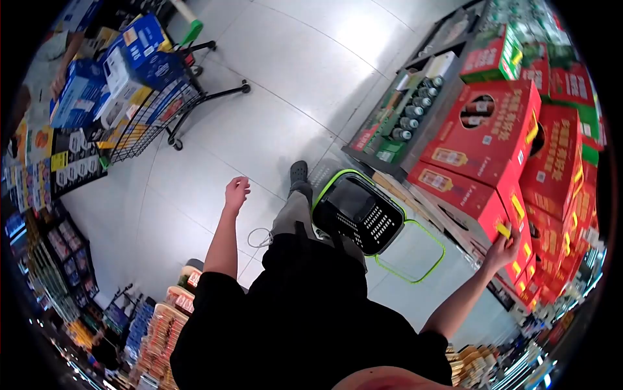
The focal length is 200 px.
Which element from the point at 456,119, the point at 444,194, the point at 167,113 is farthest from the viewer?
the point at 167,113

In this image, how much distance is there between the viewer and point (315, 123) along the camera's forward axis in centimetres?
132.8

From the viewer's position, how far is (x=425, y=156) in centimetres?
53.9

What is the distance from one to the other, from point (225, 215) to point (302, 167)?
0.915m

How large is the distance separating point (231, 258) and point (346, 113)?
1.230 m

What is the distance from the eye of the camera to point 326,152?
1397mm

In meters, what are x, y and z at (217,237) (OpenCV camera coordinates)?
(-0.237, 0.112, 0.479)

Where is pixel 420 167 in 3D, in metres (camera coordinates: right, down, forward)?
(0.343, -0.082, 0.539)

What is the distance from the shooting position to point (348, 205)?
148.6 cm

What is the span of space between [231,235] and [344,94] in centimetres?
122.7

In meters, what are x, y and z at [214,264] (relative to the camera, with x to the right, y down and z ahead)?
(-0.219, 0.164, 0.413)

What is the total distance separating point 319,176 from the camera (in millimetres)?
1452

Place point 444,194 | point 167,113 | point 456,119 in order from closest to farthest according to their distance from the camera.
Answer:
point 444,194
point 456,119
point 167,113

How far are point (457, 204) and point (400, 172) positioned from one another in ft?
0.830

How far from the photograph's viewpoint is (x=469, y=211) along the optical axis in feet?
1.004

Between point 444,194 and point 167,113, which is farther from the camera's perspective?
point 167,113

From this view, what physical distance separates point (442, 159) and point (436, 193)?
4.35 inches

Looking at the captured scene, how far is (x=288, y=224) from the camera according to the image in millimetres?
723

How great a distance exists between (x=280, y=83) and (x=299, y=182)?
72.9 cm

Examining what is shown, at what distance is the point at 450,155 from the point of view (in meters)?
0.430

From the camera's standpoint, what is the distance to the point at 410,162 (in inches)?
22.26
